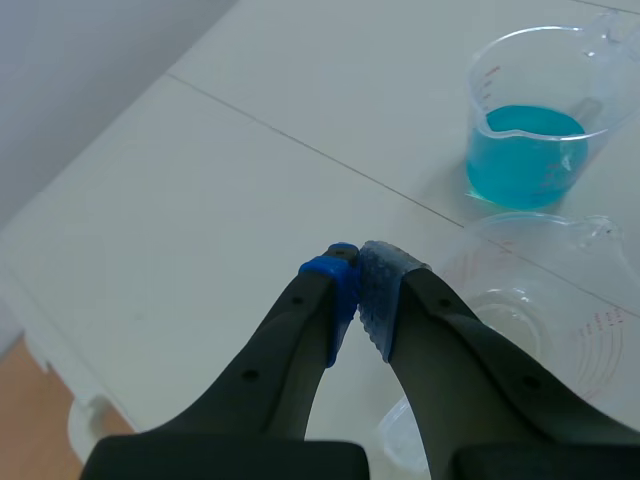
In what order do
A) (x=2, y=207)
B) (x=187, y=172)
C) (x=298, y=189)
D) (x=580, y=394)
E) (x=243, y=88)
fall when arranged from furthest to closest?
(x=2, y=207)
(x=243, y=88)
(x=187, y=172)
(x=298, y=189)
(x=580, y=394)

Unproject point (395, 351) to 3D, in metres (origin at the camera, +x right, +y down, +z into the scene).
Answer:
(0.018, 0.026, 0.098)

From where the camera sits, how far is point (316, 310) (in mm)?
81

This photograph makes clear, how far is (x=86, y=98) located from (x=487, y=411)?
2.037 feet

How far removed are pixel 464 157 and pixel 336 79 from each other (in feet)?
0.495

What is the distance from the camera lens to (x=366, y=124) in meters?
0.345

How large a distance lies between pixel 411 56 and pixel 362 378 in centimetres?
29.5

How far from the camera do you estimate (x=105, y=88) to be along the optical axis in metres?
0.537

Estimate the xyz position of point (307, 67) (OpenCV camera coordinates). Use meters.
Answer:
(-0.016, -0.182, 0.394)

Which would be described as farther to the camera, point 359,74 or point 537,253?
point 359,74

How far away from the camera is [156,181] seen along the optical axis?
37.2 centimetres

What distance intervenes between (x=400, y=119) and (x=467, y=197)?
0.316ft

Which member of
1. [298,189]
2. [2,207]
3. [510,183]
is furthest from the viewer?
[2,207]

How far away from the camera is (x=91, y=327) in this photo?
0.317 m

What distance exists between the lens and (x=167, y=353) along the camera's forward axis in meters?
0.293

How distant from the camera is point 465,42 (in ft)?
1.187

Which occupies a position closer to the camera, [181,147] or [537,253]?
[537,253]

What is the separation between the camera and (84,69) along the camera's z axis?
1.660 ft

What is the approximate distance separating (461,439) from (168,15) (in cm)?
65.7

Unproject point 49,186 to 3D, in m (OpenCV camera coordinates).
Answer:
(-0.283, -0.064, 0.402)

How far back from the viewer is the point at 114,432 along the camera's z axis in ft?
0.926

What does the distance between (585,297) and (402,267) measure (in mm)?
208

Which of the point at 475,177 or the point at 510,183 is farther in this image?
the point at 475,177
